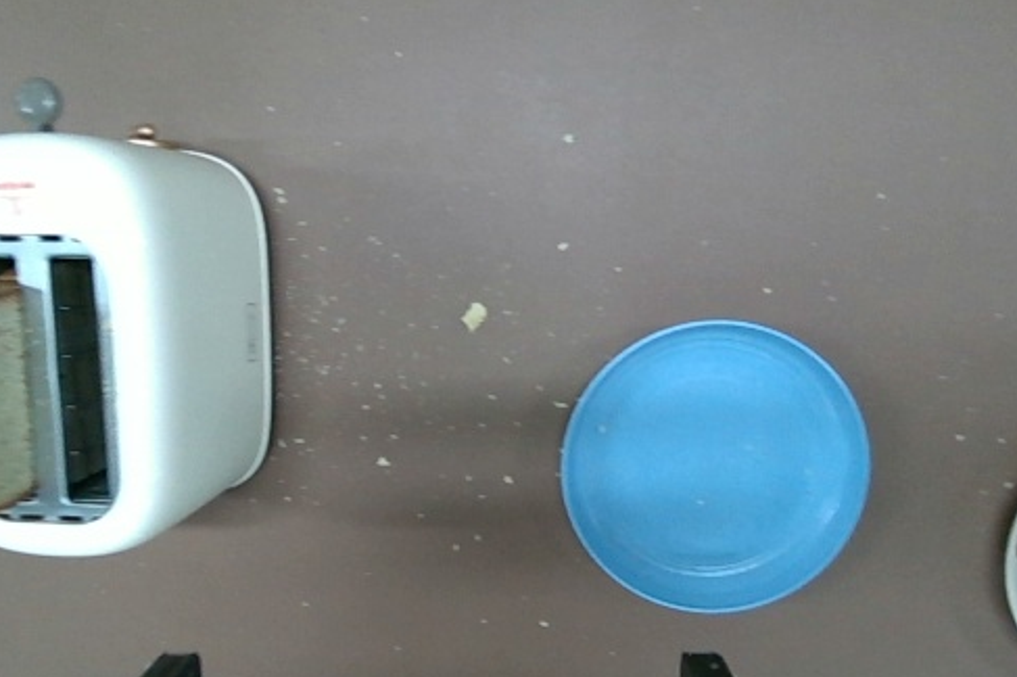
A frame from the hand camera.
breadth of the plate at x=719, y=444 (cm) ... 19.9
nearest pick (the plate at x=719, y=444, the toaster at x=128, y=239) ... toaster
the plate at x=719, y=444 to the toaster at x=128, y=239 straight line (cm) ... 38.0
